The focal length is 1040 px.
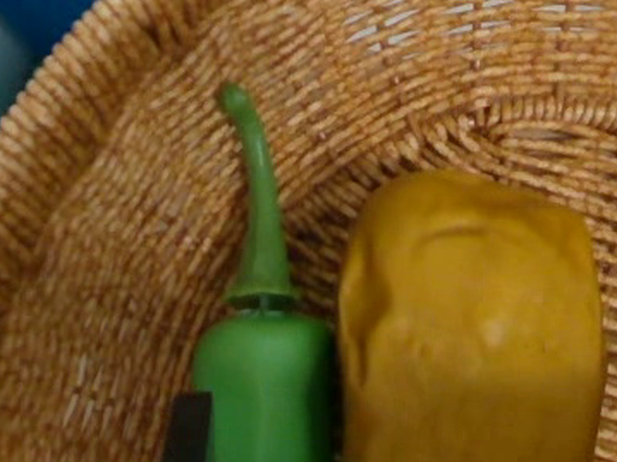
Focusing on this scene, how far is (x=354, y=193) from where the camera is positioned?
0.25 metres

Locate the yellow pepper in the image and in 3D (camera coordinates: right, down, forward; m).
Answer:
[471,373], at (0.031, 0.027, 0.198)

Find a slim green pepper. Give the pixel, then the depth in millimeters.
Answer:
(267,407), 216 millimeters

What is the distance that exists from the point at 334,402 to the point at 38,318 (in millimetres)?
65

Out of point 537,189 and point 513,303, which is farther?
point 537,189

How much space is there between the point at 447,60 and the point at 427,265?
0.06 metres

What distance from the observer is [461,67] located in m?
0.25

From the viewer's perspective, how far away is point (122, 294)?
0.760 feet

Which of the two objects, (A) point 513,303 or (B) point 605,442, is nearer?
(A) point 513,303

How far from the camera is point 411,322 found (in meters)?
0.20

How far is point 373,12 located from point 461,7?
2.1 centimetres

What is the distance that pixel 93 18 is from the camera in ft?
0.63

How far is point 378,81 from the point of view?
24.5 centimetres

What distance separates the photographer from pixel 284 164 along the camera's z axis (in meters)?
0.25

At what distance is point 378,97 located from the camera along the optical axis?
9.71 inches

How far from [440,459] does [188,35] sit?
0.10 metres

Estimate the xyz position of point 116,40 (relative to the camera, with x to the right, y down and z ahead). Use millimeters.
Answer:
(-35, -35, 194)

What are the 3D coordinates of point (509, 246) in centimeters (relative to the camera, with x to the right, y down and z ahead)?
(3.9, 0.3, 20.6)
